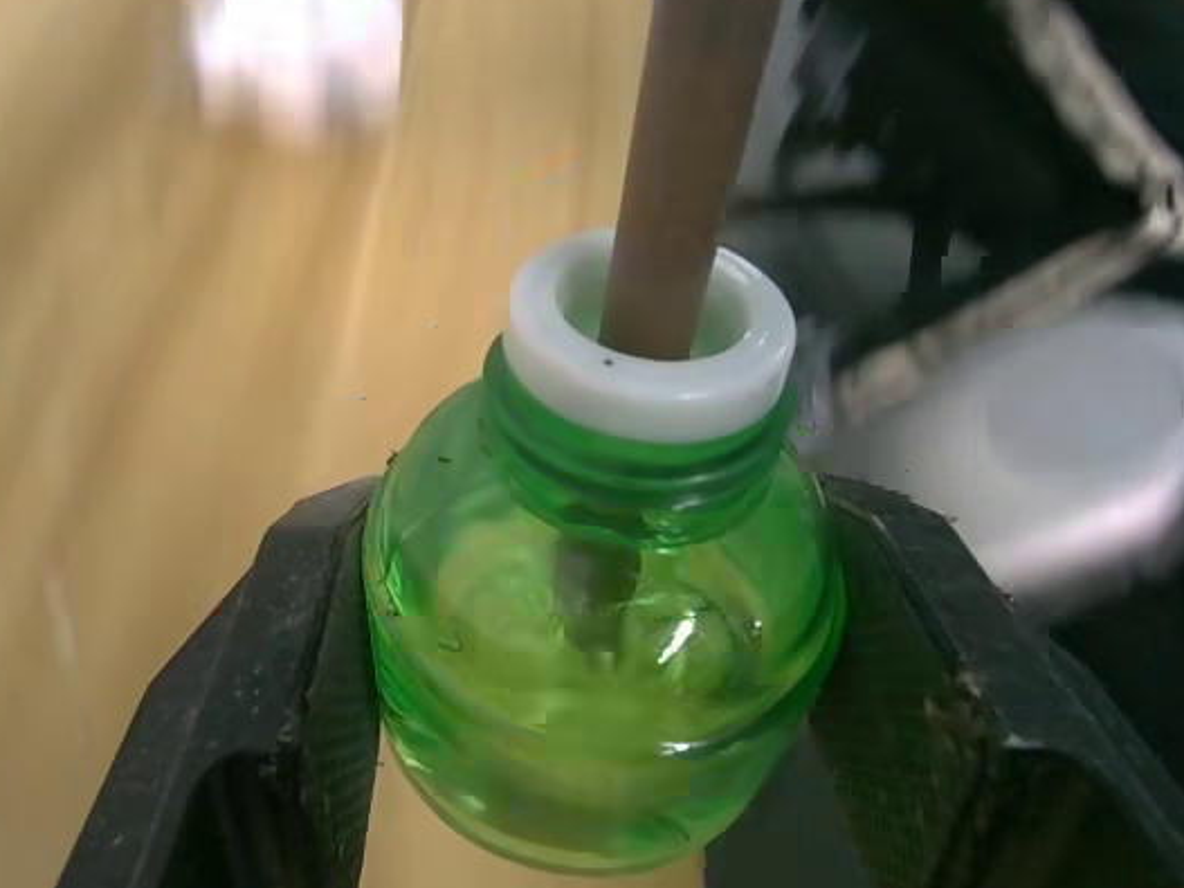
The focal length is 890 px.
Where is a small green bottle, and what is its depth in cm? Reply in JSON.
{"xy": [603, 751], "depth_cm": 7.0}
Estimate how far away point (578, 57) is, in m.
0.360
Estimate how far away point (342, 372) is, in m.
0.249
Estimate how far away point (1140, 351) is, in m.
0.277
